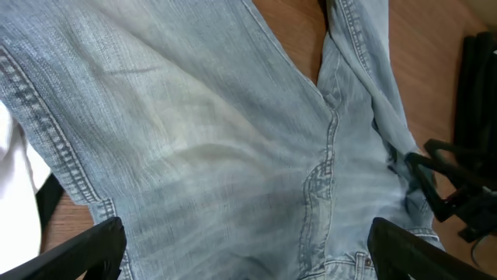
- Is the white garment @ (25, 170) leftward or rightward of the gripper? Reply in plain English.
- For alignment with the white garment, the direction of travel is left.
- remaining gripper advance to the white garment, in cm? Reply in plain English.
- The gripper's remaining advance to be level with the white garment is 6 cm.
